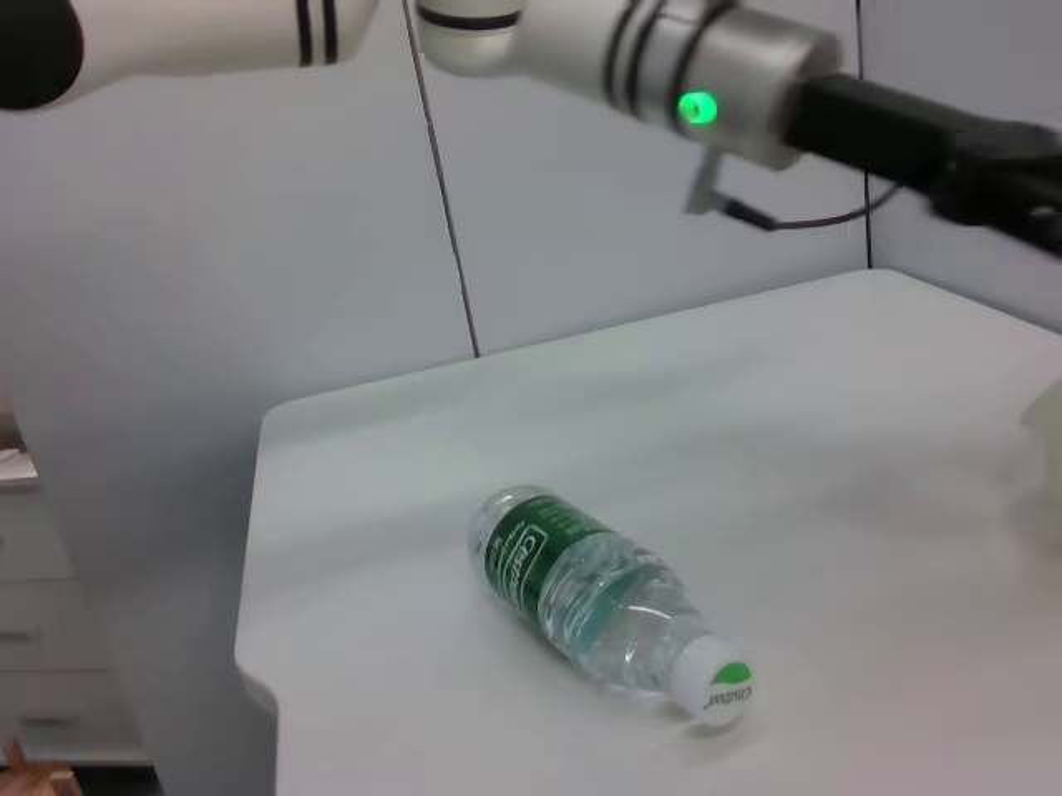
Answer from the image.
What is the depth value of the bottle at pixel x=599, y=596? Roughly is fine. 17 in.
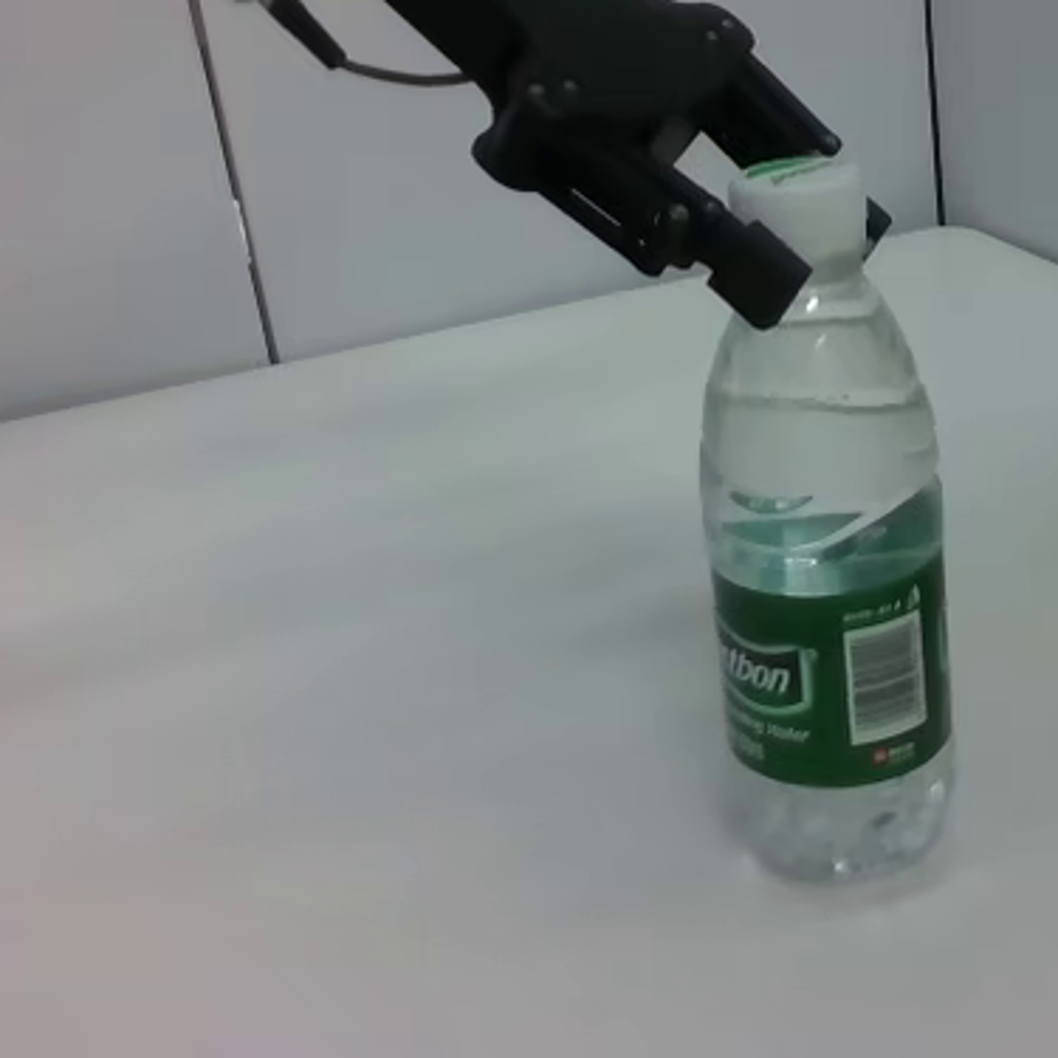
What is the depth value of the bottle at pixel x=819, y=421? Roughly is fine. 16 in.
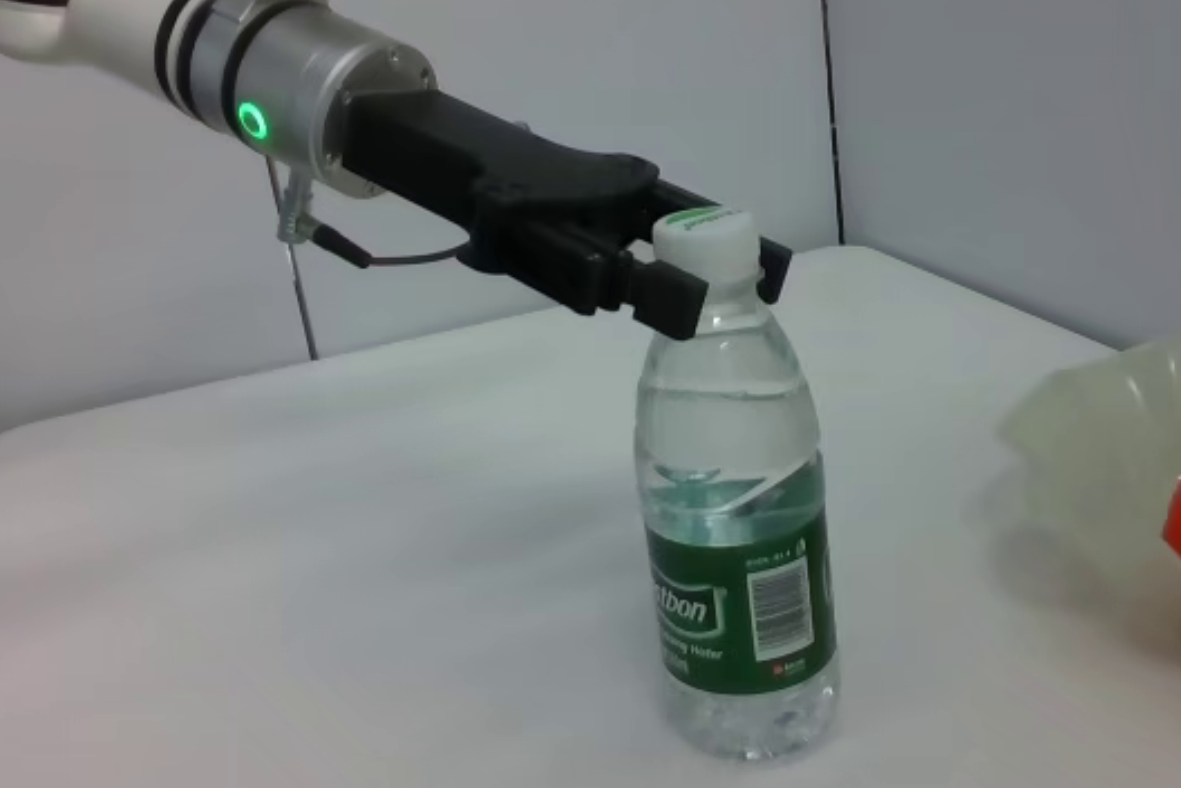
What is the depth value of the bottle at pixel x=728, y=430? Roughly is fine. 16 in.
